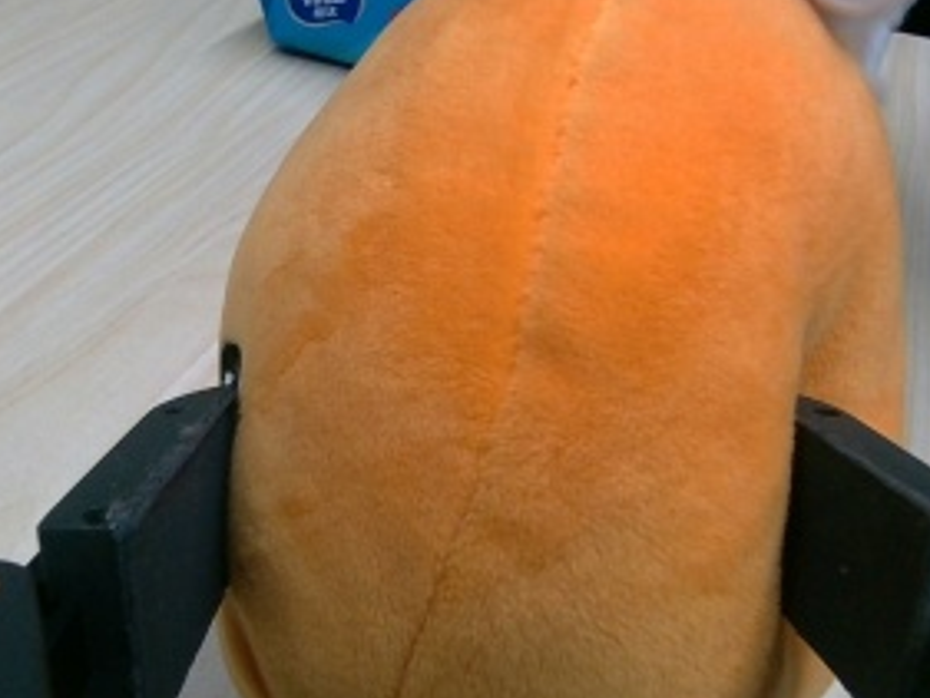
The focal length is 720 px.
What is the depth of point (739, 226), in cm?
7.2
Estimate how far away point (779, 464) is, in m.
0.075
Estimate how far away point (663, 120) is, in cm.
7.2
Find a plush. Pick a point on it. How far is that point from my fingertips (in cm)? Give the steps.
Where the fingertips would meet: pixel (484, 431), depth ≈ 11.4 cm
Plush: pixel (551, 398), depth ≈ 6.7 cm
Forward = object depth − fingertip depth = 6.7 − 11.4 = -4.7 cm
Right of the fingertips ≈ 0.2 cm
Down from the fingertips ≈ -0.6 cm
Straight-line distance = √(forward² + right² + down²) = √((-4.7)² + 0.2² + (-0.6)²) = 4.7 cm
